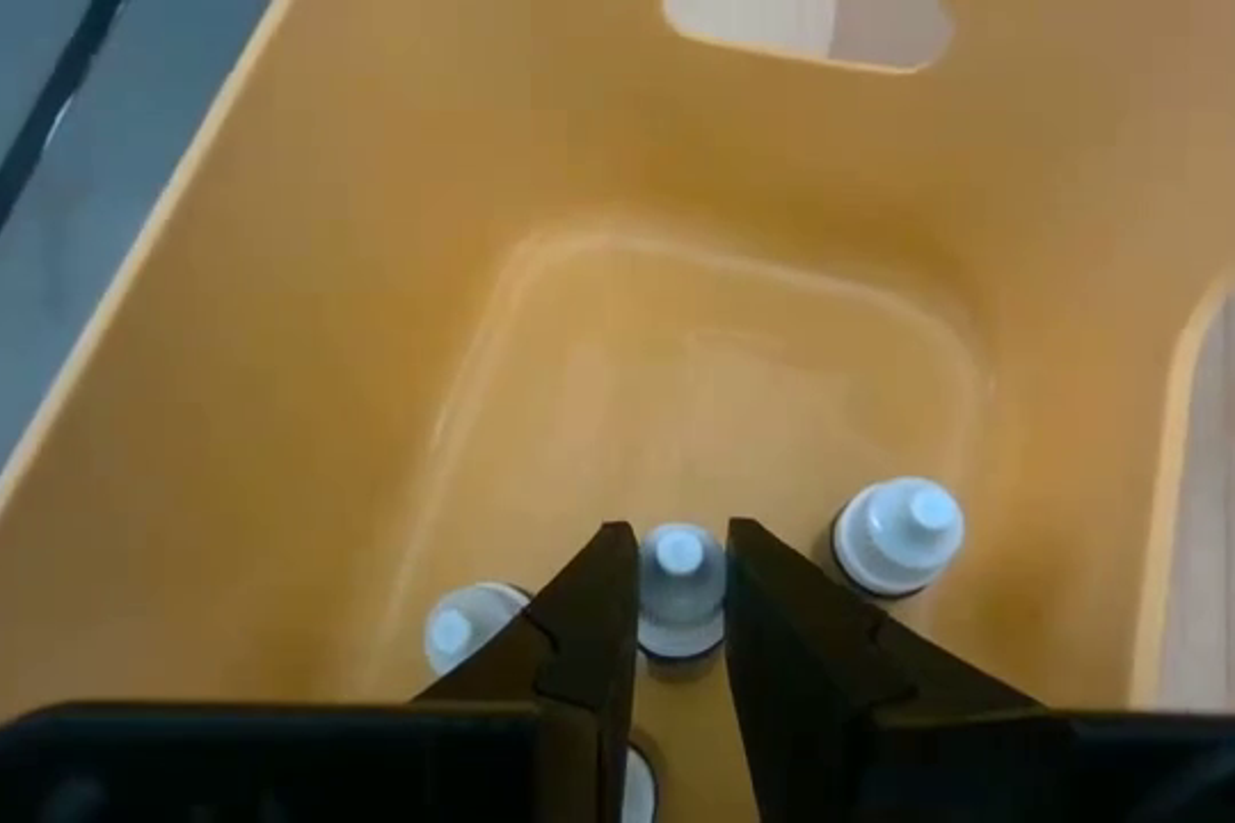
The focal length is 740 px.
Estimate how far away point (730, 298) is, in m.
0.167
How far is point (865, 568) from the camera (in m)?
0.116
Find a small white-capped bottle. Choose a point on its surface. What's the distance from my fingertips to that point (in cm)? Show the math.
Where the fingertips would meet: pixel (679, 548), depth ≈ 11.0 cm
Small white-capped bottle: pixel (902, 524), depth ≈ 11.0 cm
Forward = object depth - fingertip depth = 11.0 - 11.0 = 0.0 cm
Right of the fingertips ≈ 3.3 cm
Down from the fingertips ≈ -0.3 cm
Total distance = √(forward² + right² + down²) = √(0.0² + 3.3² + (-0.3)²) = 3.3 cm
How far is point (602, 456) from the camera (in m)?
0.159
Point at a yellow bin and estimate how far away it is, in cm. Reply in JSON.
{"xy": [575, 270], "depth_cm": 17.2}
